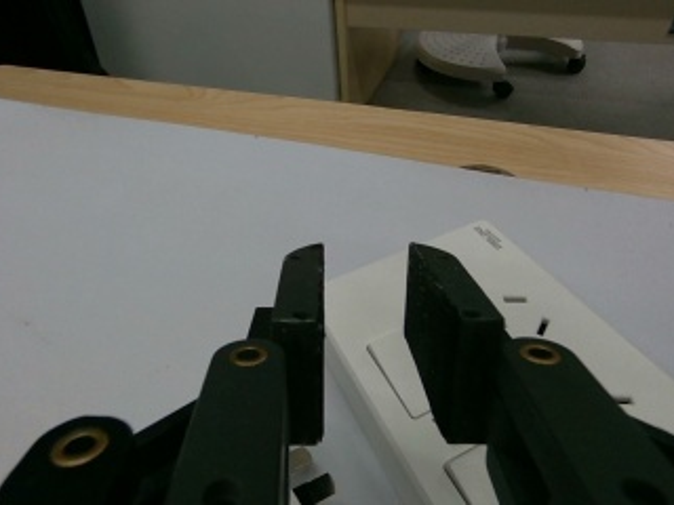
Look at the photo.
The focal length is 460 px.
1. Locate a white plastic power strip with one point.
(567, 329)
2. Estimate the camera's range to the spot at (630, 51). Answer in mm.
1813
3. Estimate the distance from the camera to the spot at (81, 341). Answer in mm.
193
